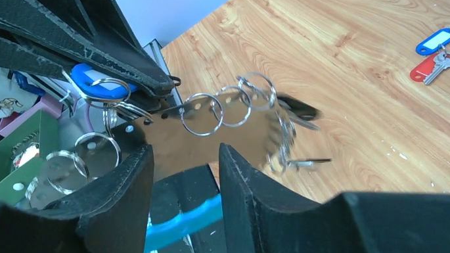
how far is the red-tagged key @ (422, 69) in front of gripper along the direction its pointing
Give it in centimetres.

19.0 centimetres

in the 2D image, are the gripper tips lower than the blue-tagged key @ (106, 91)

yes

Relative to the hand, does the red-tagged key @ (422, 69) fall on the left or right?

right

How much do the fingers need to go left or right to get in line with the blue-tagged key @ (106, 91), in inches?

left by 1.0 inches

